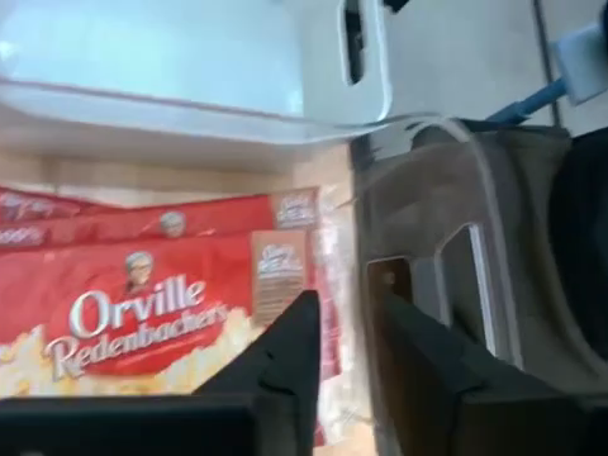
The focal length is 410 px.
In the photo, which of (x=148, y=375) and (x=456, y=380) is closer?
(x=456, y=380)

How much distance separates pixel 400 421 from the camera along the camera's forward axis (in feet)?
0.274

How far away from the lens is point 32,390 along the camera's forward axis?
151 millimetres

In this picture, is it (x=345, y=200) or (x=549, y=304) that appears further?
(x=549, y=304)

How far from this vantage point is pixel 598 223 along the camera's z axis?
1.623 ft

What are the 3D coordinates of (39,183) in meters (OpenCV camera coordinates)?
(-0.131, -0.022, 0.203)

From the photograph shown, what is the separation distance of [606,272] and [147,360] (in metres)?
0.521

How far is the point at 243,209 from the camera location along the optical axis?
20.8 centimetres

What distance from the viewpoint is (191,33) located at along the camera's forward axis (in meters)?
0.252

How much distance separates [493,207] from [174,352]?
0.155 metres

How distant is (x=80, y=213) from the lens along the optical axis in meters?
0.185

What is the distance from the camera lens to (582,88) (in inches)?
21.97

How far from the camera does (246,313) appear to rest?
7.44 inches

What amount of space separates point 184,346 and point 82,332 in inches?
1.56

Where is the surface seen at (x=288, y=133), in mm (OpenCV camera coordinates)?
(-8, -46, 202)

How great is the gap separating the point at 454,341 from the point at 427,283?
0.496 feet
